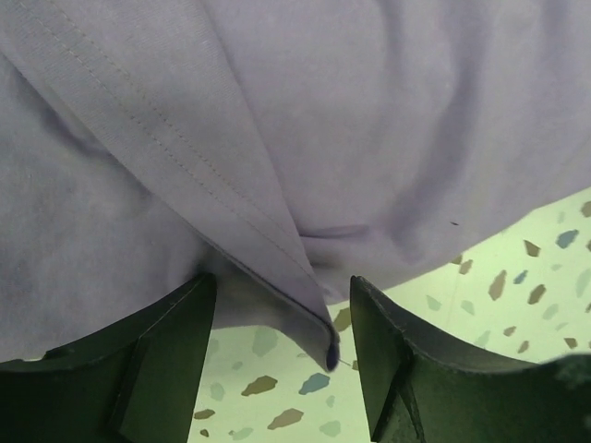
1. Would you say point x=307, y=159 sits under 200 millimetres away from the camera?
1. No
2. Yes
2
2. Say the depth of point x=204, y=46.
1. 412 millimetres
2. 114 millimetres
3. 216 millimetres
2
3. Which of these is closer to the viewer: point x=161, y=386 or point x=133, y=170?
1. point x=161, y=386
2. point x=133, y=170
1
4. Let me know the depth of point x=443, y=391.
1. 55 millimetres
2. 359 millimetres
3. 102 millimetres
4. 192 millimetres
1
